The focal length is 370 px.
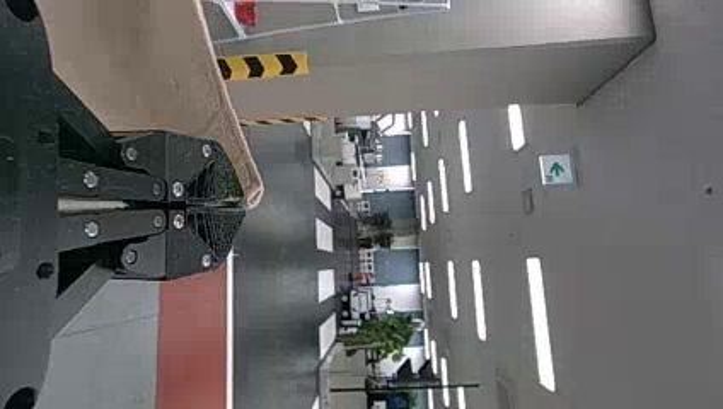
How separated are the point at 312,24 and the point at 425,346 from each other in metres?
10.29

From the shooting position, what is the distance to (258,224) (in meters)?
3.58

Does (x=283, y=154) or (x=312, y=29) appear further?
(x=283, y=154)

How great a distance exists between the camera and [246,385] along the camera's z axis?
9.961ft

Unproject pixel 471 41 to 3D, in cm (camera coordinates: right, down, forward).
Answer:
(57.2, -88.4, 201.8)

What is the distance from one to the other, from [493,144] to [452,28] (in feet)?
10.29

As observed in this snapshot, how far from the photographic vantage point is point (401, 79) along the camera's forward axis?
2284mm

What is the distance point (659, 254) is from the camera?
2.05 meters

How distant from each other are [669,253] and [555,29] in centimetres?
136.0

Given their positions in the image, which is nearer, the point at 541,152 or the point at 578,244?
the point at 578,244

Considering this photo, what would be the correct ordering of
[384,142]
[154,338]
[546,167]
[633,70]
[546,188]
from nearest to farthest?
1. [154,338]
2. [633,70]
3. [546,167]
4. [546,188]
5. [384,142]

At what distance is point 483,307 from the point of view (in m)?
5.89

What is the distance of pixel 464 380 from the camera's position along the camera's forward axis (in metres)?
7.63

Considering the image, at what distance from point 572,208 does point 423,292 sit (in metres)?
8.10

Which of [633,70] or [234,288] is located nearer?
[633,70]

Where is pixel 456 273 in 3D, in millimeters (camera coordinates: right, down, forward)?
(1898, 1505, 7887)

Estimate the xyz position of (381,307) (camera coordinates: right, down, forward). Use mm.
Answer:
(412, 3065, 10838)

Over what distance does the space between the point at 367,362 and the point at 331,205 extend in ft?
12.76

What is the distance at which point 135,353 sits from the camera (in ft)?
5.61

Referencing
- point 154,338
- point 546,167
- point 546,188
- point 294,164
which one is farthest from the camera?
point 294,164

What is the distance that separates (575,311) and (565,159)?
1248 millimetres

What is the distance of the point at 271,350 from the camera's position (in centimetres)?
375.6

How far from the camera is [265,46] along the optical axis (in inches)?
81.81
